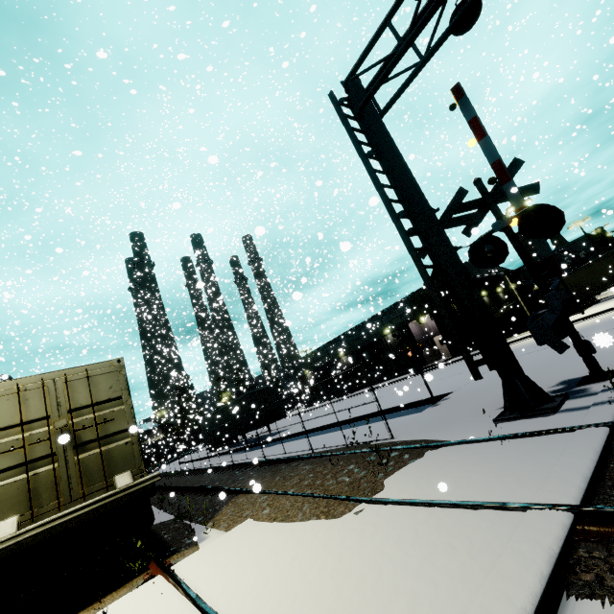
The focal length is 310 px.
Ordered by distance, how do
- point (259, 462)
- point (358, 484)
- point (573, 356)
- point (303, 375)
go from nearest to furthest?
point (358, 484)
point (573, 356)
point (259, 462)
point (303, 375)

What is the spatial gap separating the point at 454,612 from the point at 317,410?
39.4 metres

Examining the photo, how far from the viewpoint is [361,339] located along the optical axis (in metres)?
40.9

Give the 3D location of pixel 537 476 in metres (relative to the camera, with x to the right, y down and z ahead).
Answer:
(2.66, 1.96, 3.54)

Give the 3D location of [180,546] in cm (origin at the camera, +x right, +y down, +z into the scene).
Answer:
(-263, 499, 641)

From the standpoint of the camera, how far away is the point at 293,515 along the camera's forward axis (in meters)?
5.26

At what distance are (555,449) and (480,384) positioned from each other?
24.9ft

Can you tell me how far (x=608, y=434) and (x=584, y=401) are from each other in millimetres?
1657

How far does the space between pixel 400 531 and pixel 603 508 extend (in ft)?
6.30

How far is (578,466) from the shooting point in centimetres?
335

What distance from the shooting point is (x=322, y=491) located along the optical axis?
5805mm

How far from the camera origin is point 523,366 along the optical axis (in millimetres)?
11242

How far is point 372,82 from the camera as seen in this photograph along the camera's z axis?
26.8 feet

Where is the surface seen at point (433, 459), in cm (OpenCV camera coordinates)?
(222, 268, 541)

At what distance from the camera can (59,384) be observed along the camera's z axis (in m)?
6.36

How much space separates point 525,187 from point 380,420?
1123 centimetres

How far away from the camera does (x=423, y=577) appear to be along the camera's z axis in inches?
105

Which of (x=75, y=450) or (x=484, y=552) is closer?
(x=484, y=552)

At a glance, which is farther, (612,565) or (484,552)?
(484,552)

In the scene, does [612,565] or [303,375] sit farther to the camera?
[303,375]

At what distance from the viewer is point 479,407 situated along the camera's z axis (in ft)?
25.5

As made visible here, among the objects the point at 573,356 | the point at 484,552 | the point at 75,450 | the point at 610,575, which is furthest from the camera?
the point at 573,356

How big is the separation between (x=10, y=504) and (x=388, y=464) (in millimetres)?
6773
